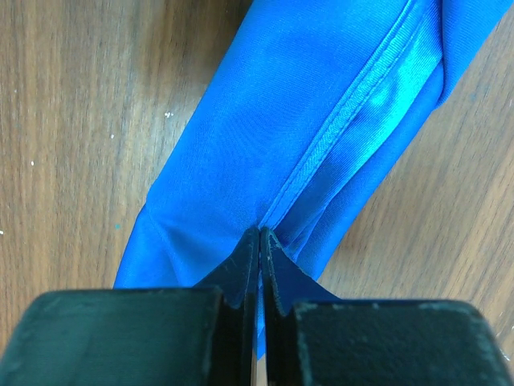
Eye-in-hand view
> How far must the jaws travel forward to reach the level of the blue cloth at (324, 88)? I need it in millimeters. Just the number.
26
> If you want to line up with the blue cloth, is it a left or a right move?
right
